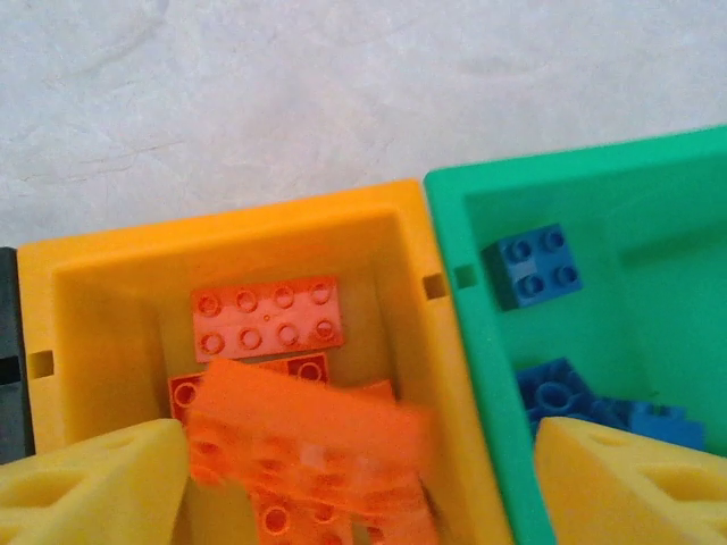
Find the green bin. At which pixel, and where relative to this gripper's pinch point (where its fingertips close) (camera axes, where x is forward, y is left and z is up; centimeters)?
(477, 341), offset (3.7, -3.4, 1.6)

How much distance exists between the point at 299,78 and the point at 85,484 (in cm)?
20.6

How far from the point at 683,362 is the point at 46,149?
0.30m

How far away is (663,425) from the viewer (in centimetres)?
17.5

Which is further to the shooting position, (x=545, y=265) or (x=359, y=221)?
(x=545, y=265)

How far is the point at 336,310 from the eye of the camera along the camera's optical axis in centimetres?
19.5

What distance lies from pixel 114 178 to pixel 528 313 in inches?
8.13

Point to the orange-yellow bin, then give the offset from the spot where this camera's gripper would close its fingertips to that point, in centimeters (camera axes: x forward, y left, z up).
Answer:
(403, 244), offset (4.4, -1.3, 4.4)

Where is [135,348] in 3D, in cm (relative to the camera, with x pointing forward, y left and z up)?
(16.7, 8.3, -2.8)

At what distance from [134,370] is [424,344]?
0.11 m

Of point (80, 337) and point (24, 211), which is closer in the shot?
point (80, 337)

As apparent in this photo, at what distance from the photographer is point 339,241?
0.15 meters

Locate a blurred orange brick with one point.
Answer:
(301,426)

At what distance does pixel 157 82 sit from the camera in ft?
0.72

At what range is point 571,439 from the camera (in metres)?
0.08

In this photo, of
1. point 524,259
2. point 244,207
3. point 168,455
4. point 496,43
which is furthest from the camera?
point 496,43

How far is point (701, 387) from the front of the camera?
18.4 centimetres

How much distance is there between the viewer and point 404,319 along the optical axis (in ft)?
0.52

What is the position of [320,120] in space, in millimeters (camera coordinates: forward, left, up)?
(222, 18, 76)

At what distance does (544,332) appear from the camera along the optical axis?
21.1 centimetres
